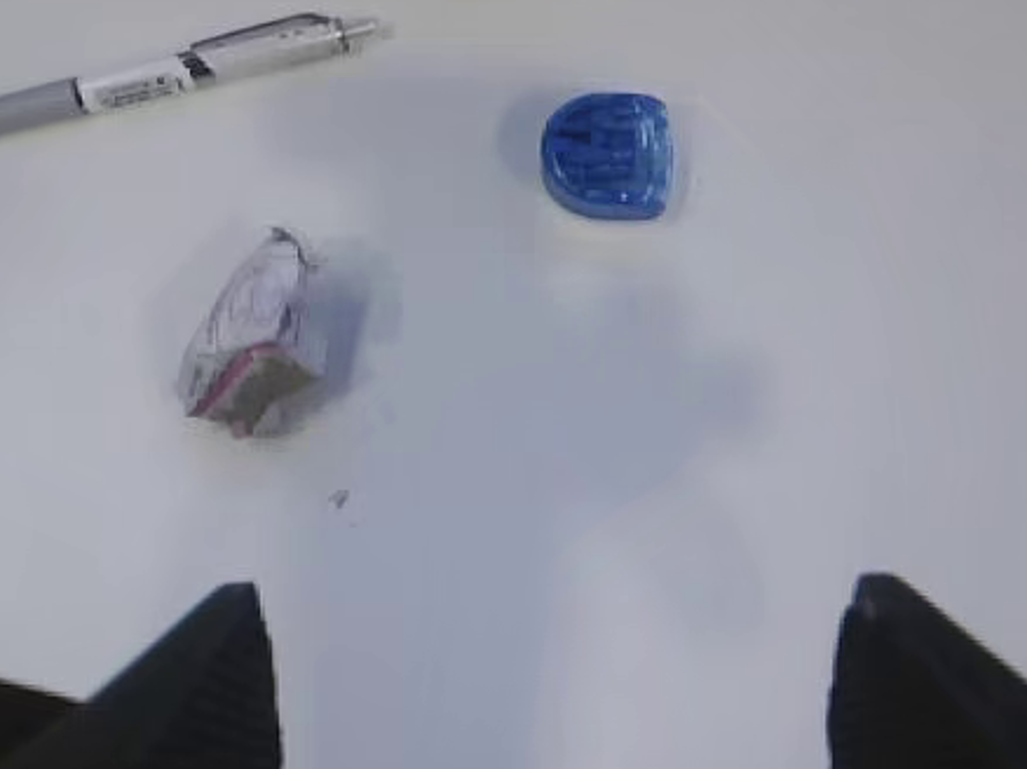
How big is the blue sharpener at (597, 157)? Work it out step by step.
Physical size ≈ 4.0 cm
Endpoints: (540, 157), (674, 157)
Size in the image = 674 - 540 = 134 px
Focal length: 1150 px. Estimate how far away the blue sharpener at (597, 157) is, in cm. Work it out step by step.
Depth = focal length * physical size / size in the image = 1150 * 4.0 / 134 = 34.3 cm
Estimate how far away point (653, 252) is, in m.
0.358
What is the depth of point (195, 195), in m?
0.362
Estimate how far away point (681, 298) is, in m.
0.354
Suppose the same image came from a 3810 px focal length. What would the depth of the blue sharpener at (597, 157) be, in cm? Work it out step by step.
Depth = focal length * physical size / size in the image = 3810 * 4.0 / 134 = 113.7 cm
